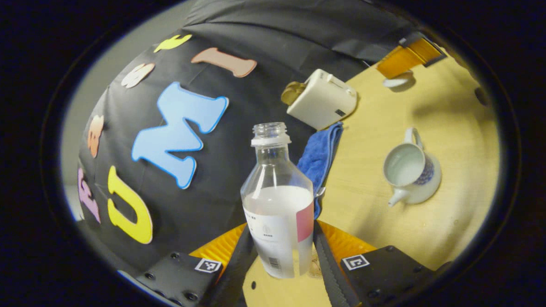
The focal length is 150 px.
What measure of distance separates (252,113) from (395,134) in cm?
44.8

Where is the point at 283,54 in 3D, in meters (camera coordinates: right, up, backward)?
(0.050, 0.604, -0.611)

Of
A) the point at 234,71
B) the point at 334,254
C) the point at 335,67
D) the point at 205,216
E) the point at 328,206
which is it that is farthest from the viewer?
the point at 335,67

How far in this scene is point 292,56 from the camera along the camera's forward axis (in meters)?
0.623

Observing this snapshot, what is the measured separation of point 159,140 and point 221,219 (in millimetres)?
379

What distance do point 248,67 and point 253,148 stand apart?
0.424 meters

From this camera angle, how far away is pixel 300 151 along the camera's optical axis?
538 mm

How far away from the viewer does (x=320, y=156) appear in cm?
43.5

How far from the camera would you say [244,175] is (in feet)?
1.530

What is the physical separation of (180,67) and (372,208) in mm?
868

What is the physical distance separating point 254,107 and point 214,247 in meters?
0.510

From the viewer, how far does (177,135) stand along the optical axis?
0.415 meters

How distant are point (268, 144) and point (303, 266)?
0.138 meters

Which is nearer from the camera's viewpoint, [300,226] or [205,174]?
[300,226]

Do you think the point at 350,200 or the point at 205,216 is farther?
the point at 205,216

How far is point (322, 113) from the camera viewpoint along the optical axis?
1.485 feet

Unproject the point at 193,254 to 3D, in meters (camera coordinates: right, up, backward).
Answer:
(-0.055, -0.077, -0.064)

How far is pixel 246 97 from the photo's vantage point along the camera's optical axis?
1.672 feet

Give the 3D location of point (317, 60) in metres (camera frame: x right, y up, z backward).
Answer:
(0.253, 0.622, -0.661)

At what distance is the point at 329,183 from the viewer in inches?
14.19

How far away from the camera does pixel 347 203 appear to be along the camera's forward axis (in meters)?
0.265

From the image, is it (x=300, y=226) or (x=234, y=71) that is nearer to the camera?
(x=300, y=226)

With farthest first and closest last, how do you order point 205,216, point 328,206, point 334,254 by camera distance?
point 205,216 > point 328,206 > point 334,254
